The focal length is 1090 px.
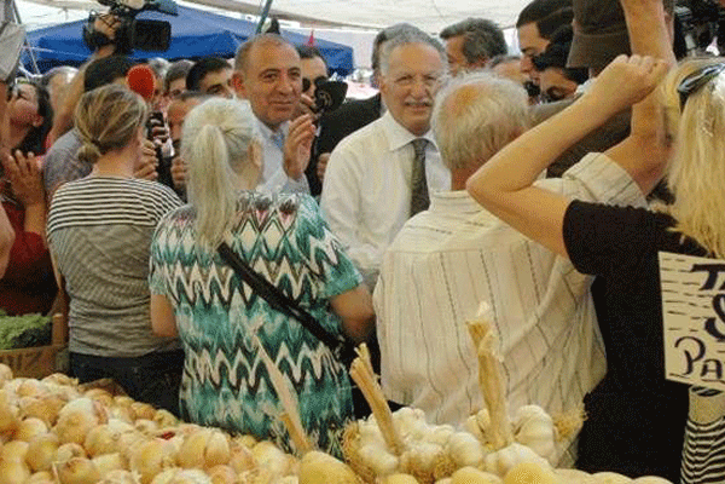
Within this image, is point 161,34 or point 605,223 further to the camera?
point 161,34

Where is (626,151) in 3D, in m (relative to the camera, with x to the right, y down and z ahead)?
(0.49, -0.17, 2.01)

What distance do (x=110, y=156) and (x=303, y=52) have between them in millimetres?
1971

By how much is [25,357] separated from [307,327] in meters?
1.21

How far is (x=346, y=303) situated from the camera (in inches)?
99.3

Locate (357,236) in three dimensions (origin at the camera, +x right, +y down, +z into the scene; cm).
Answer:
(-2, -2, 312)

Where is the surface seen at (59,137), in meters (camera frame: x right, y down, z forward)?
(-1.21, -0.42, 4.35)

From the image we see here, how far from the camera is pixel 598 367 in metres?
2.13

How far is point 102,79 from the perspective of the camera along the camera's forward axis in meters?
4.18

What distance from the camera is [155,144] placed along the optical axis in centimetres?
394

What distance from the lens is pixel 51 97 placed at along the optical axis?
5465 millimetres

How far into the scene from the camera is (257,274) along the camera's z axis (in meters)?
2.46

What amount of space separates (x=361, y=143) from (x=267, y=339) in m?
0.87

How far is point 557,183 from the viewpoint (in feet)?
6.64

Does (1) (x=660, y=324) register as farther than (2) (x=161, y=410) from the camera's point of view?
No

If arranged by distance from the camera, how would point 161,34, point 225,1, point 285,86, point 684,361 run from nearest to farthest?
point 684,361 < point 285,86 < point 161,34 < point 225,1

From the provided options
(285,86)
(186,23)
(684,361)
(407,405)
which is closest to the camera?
(684,361)

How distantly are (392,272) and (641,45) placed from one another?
0.67 m

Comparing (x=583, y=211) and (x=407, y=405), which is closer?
(x=583, y=211)

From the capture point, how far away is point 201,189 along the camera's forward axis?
249 centimetres

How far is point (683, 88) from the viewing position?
1.69 m

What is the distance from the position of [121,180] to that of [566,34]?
4.34ft

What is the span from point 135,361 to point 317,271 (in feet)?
2.88
